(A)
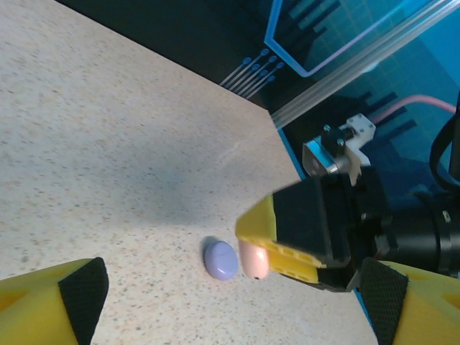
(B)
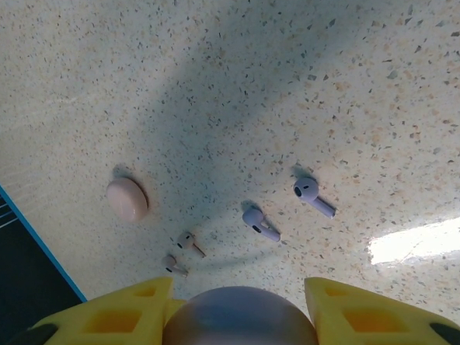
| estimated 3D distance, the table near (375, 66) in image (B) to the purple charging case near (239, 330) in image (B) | 135 mm. |
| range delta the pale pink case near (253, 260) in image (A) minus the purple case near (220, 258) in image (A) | -138 mm. |
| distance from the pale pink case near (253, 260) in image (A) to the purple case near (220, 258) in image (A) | 147 mm. |
